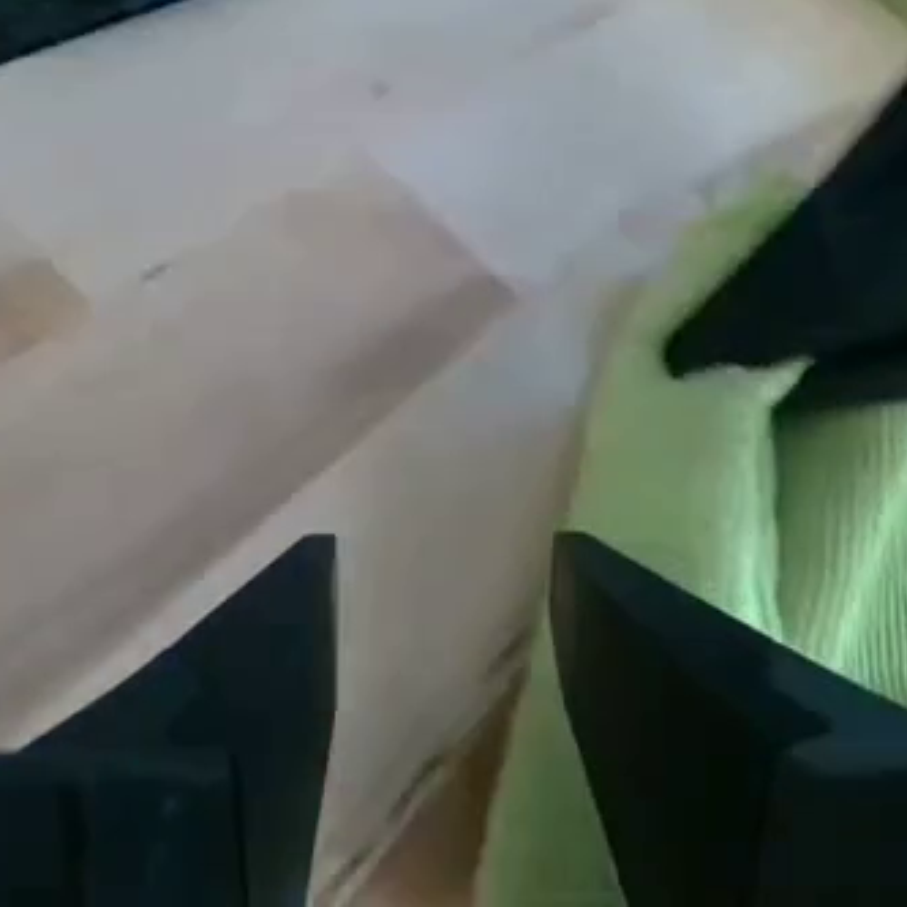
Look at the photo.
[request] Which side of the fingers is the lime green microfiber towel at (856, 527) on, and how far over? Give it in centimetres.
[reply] Right: 8.0cm.
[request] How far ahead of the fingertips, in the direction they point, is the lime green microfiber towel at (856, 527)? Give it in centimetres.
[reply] Around 4.9cm.
